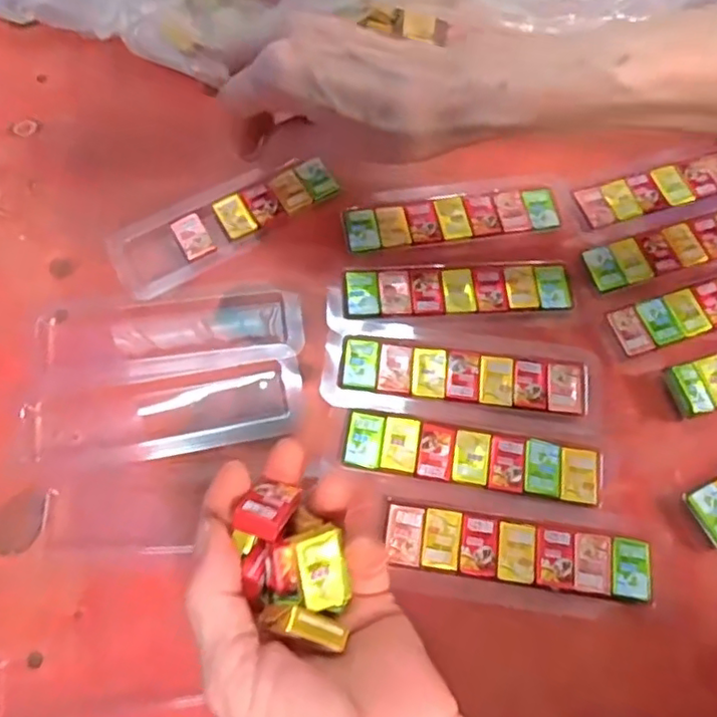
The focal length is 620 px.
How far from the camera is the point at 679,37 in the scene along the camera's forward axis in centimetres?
25.1

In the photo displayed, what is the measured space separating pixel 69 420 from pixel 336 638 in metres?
0.17

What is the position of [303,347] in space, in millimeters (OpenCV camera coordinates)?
(-28, -5, 312)

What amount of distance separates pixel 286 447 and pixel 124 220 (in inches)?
7.29

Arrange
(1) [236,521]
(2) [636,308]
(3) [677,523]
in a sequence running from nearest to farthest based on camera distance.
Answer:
(1) [236,521]
(3) [677,523]
(2) [636,308]

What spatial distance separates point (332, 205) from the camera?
0.35 metres

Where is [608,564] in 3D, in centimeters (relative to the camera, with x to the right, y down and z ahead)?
(11.2, 9.3, 27.7)

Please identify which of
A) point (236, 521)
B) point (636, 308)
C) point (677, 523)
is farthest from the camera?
point (636, 308)

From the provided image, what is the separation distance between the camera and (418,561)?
0.27 m

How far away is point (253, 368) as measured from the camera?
309 mm

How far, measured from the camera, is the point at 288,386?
303 mm

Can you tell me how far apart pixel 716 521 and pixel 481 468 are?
111 millimetres

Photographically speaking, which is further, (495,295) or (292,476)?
(495,295)

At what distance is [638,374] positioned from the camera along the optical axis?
31.4cm

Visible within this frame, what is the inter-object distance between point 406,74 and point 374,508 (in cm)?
19.0

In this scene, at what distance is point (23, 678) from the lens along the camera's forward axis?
0.26 m

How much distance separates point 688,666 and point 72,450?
0.29 meters

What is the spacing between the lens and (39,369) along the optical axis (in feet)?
1.01

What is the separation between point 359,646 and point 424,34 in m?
0.35

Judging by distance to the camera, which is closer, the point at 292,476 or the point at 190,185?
the point at 292,476

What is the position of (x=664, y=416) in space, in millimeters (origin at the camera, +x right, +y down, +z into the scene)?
(155, 29, 312)

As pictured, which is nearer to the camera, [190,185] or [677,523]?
[677,523]

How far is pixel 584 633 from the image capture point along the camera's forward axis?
273 millimetres
